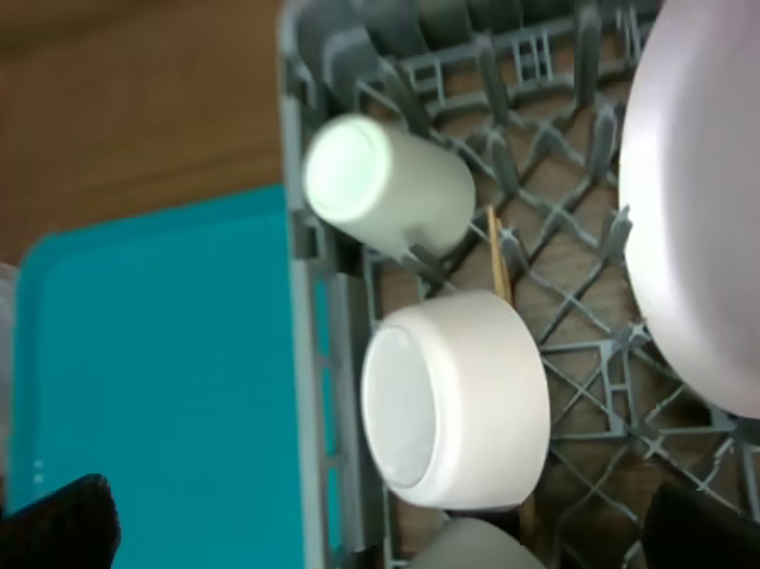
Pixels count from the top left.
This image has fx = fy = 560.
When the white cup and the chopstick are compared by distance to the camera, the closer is the white cup.
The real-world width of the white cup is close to 0.064 m.
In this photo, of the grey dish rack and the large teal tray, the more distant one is the large teal tray.
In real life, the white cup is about 0.106 m long.
